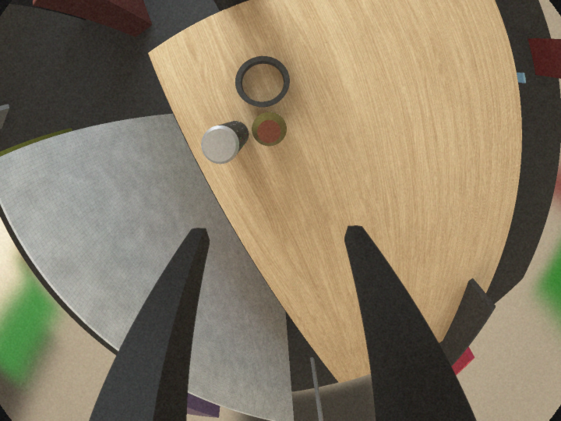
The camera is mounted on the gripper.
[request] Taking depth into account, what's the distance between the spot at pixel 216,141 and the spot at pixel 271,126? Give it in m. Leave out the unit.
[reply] 0.074
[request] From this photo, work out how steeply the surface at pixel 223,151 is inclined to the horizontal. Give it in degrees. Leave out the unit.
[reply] 0
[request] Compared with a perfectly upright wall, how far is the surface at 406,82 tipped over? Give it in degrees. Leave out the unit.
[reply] 90
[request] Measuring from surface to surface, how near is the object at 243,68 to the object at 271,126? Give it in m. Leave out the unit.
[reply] 0.010
